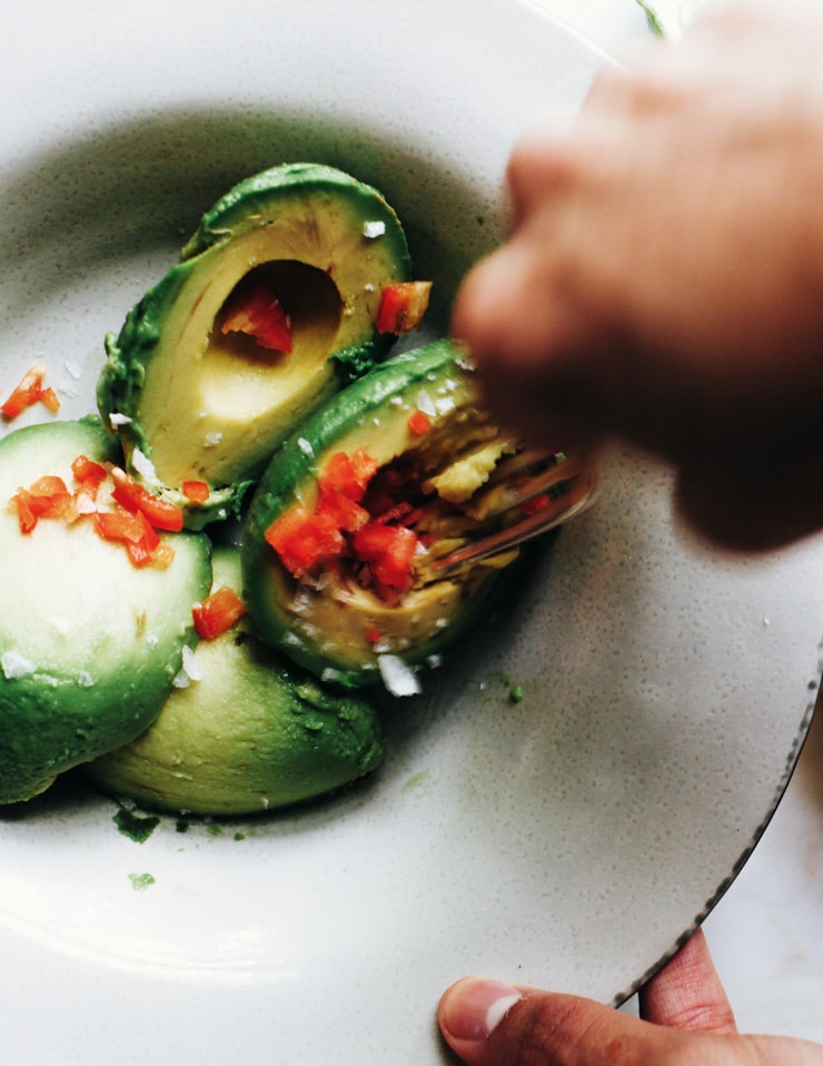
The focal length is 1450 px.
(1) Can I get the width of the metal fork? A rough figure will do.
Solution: 2 cm, roughly.
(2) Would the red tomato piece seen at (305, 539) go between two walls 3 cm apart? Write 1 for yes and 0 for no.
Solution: 1
